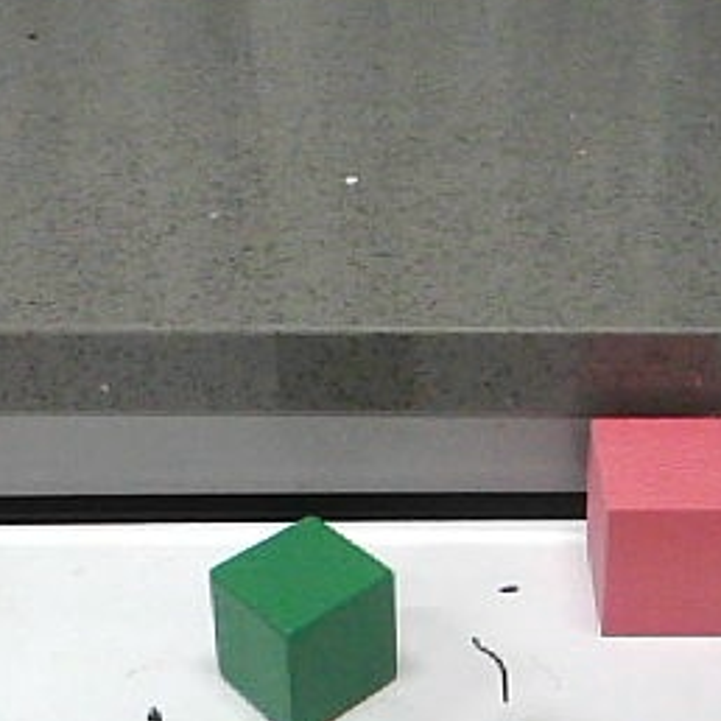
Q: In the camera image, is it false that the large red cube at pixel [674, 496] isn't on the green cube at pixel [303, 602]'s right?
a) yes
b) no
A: a
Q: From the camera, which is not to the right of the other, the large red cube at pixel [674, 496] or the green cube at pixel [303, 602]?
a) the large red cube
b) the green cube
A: b
